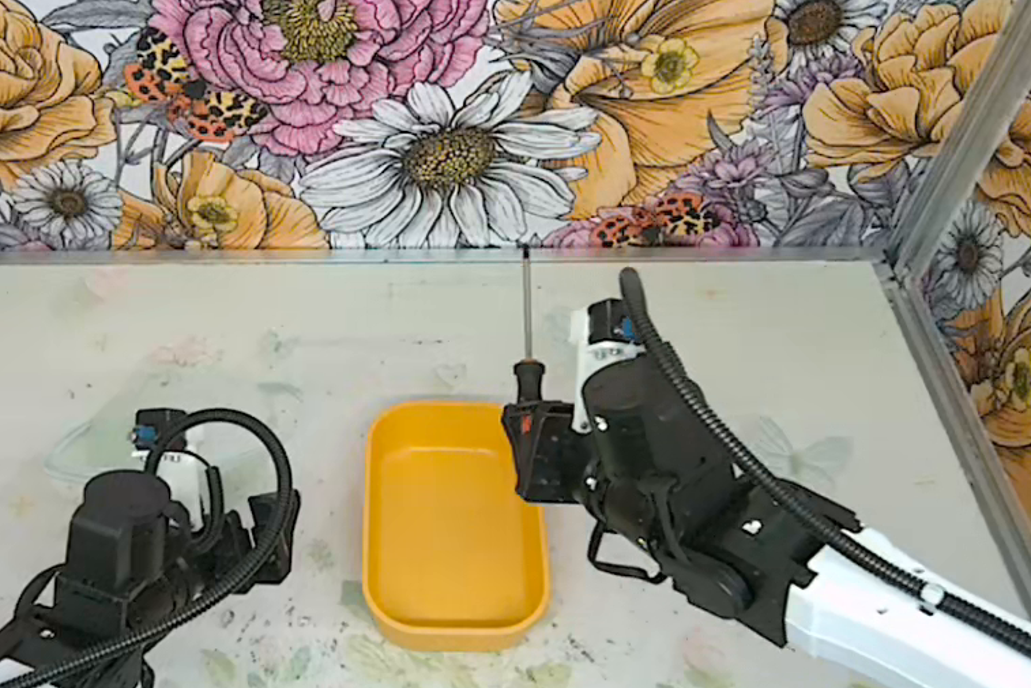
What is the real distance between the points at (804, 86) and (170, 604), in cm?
84.8
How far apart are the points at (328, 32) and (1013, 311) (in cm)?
77.5
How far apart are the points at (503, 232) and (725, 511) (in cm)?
70.5
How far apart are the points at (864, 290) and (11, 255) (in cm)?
103.1
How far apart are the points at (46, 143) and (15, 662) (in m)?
0.704
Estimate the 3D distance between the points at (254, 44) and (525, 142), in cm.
31.9
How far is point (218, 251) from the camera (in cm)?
128.4
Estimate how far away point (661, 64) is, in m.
1.081
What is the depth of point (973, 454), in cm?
110.5
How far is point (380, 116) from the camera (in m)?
1.125
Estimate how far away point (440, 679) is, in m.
0.912
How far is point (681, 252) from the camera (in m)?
1.291
